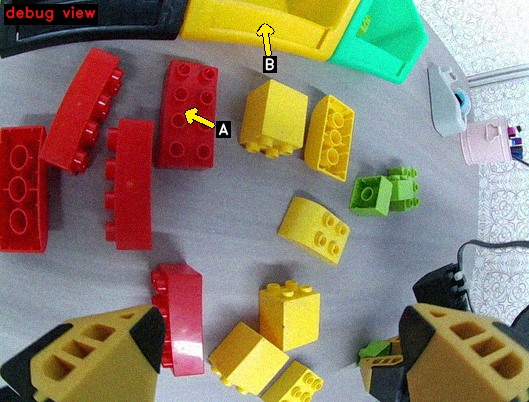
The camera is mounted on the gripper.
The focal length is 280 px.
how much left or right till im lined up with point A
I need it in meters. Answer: left by 0.052 meters
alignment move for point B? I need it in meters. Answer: left by 0.007 meters, up by 0.110 meters
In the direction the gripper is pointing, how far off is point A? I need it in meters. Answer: 0.098 meters
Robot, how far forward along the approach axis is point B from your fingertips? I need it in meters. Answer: 0.131 meters
